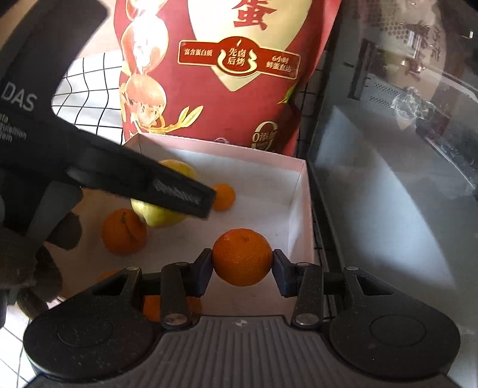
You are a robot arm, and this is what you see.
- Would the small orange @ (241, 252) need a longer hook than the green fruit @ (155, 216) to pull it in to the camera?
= no
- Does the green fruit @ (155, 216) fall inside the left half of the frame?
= yes
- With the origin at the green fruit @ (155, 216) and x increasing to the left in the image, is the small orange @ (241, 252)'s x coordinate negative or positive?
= negative
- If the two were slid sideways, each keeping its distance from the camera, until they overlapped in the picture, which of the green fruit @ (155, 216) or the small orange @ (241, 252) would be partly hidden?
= the green fruit
